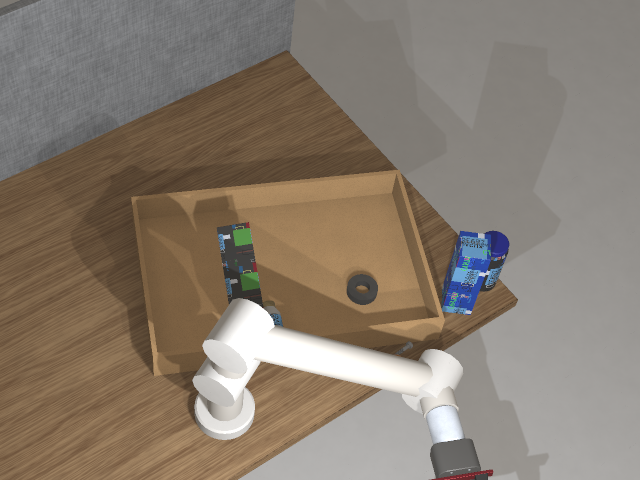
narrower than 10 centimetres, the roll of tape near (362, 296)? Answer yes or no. Yes.
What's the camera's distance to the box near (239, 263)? About 239 centimetres.
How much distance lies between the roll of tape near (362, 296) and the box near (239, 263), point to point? About 28 centimetres.
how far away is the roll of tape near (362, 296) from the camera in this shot About 250 centimetres.
